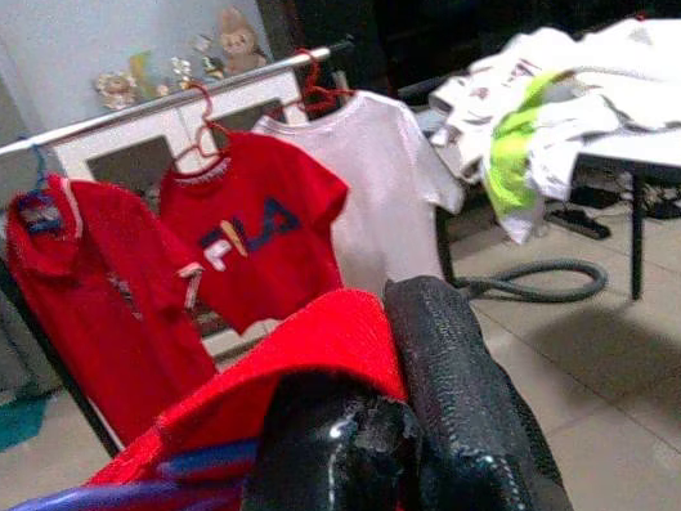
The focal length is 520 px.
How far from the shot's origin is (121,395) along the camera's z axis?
1.021 metres

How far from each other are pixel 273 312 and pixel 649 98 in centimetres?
69.4

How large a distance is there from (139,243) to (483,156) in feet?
1.806

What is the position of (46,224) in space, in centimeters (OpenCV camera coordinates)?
(-52.4, -5.5, 92.1)

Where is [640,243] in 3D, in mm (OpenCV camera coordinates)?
(766, -29, 1300)

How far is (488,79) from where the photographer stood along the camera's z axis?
846 millimetres

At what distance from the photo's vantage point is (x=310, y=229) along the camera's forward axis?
3.026 feet

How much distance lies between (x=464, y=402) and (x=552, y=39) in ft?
3.023

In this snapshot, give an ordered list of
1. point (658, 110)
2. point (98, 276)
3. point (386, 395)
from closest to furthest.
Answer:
point (386, 395) → point (658, 110) → point (98, 276)

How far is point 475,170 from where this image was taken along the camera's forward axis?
0.765m

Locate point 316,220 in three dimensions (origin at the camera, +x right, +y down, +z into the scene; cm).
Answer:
(-4.2, -5.9, 89.1)

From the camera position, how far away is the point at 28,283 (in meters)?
0.939

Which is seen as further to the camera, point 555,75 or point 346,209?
point 346,209

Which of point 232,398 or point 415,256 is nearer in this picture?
point 232,398

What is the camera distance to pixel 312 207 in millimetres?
886

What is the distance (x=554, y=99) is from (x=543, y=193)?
0.140 meters

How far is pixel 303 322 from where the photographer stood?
7.1 centimetres

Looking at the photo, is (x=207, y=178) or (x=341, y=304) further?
(x=207, y=178)

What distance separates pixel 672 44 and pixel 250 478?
30.42 inches

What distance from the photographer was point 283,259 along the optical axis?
969mm

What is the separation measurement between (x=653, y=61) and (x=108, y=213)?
811mm

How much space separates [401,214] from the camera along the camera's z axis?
101.2 centimetres

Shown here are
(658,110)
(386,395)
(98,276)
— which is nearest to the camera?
(386,395)
